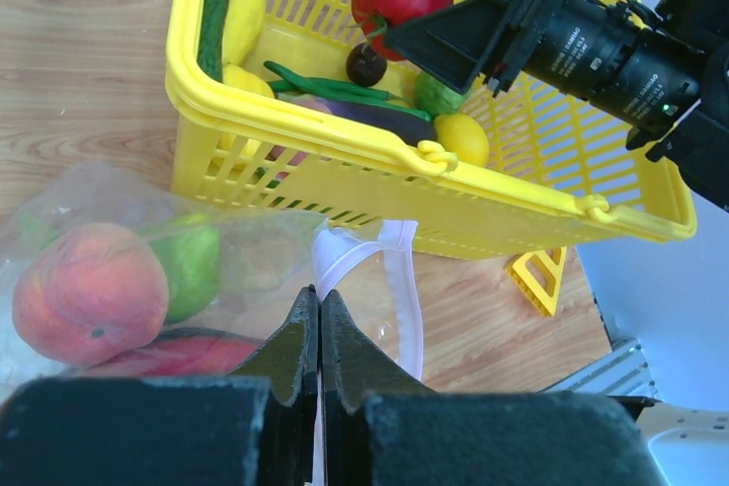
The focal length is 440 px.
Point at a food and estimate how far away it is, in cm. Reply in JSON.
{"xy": [91, 289], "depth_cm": 23.0}
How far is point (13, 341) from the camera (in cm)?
28.4
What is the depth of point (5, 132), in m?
0.365
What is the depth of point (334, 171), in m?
0.280
